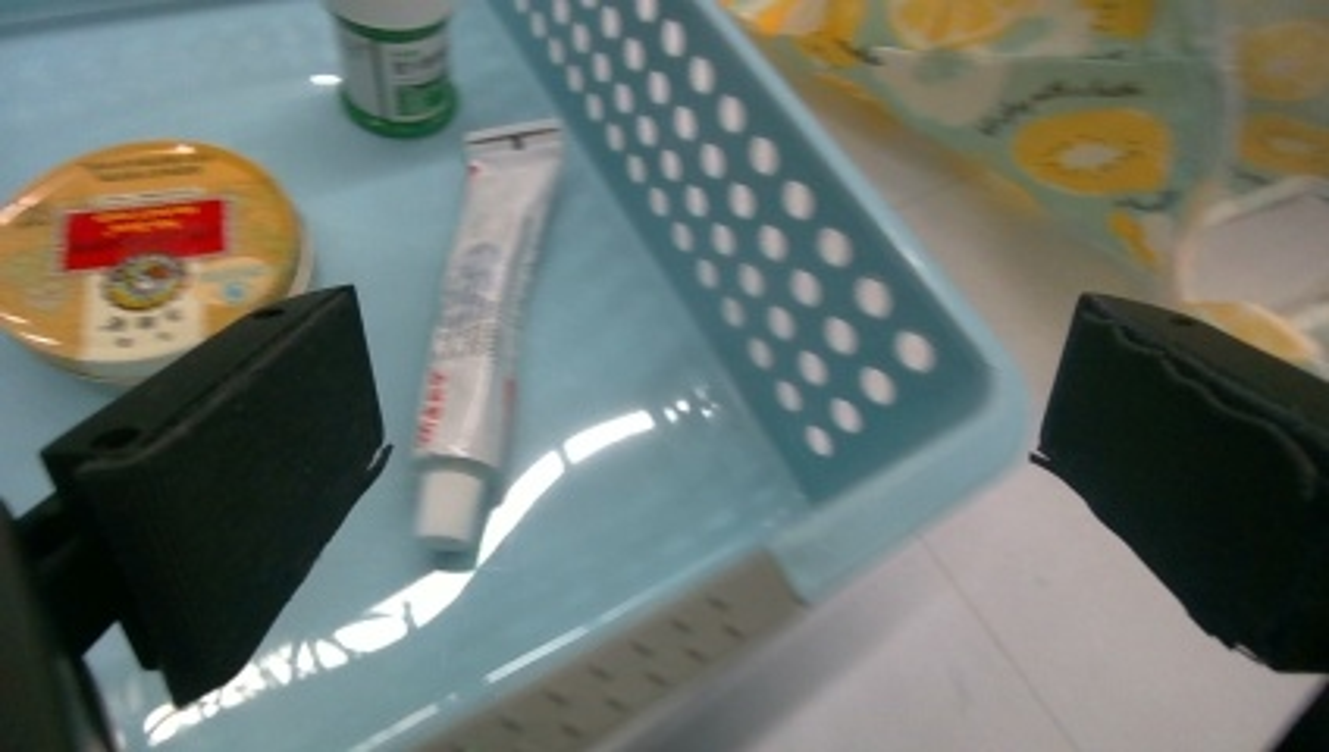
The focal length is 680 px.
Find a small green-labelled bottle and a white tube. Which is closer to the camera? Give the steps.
Small green-labelled bottle: pixel (390, 70), depth ~ 20.9 cm
White tube: pixel (478, 330), depth ~ 18.1 cm
Comparison: 18.1 < 20.9
Answer: white tube
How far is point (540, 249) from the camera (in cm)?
22.2
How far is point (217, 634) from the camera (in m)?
0.062
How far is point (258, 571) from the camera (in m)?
0.066
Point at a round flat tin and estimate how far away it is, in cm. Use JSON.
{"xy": [139, 255], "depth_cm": 16.9}
